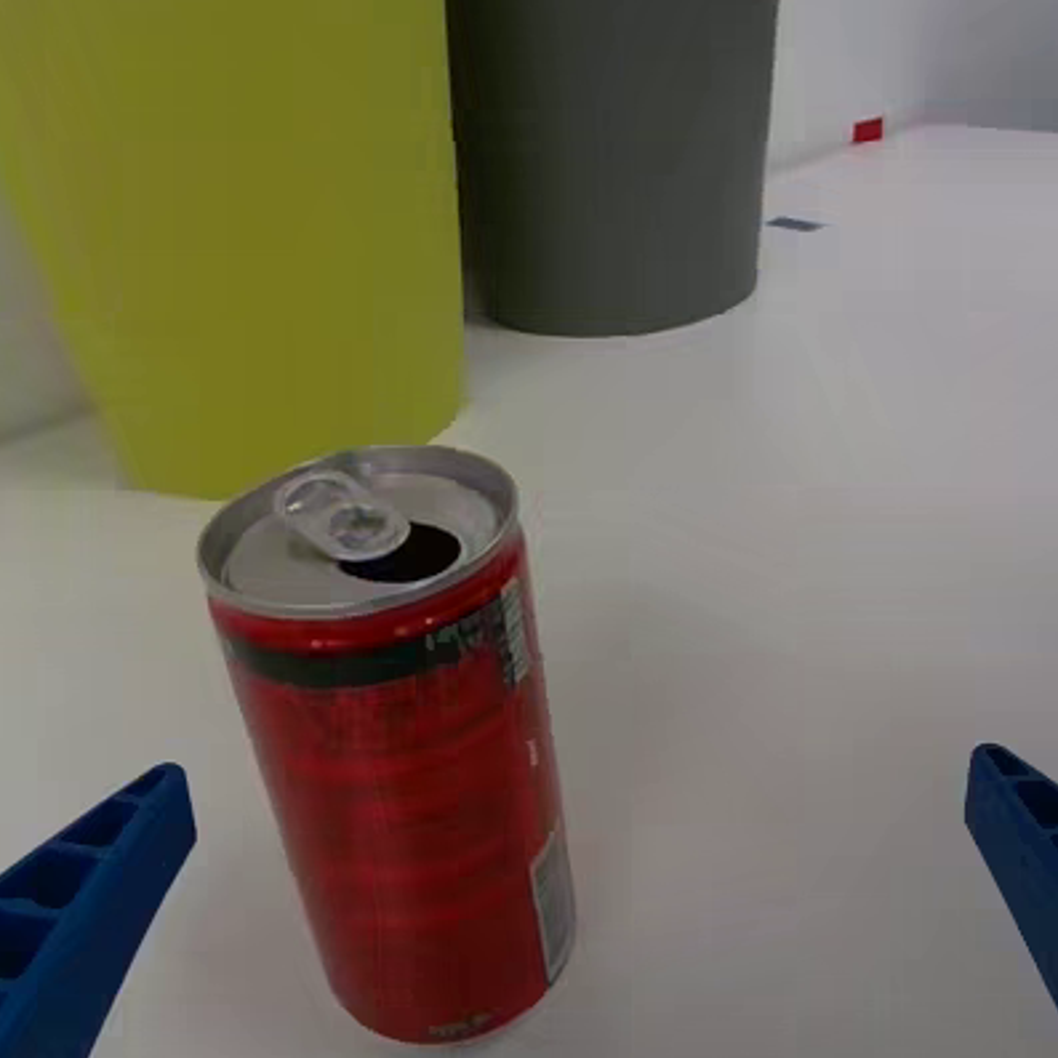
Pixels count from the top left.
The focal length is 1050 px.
Input: What's the minimum gripper opening that fits around the can?
A: 169 millimetres B: 26 millimetres C: 49 millimetres D: 91 millimetres
Output: C: 49 millimetres
Input: If you measured the can with a tape, what would you get along its longest side?
A: 173 millimetres B: 272 millimetres C: 110 millimetres D: 70 millimetres
Output: C: 110 millimetres
